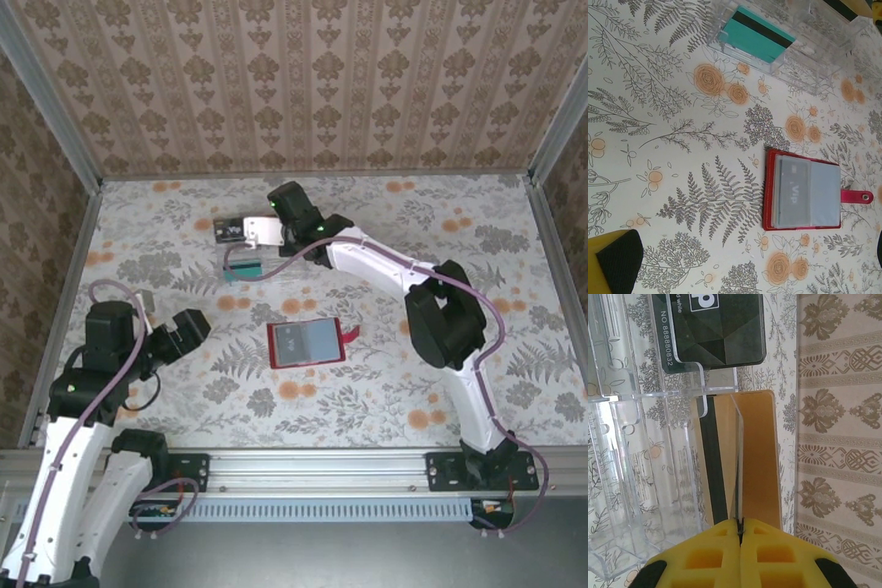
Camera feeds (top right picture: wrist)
Operator: What's the biggest dimension of the teal card seen at (755, 34) (mm)?
Robot: 82
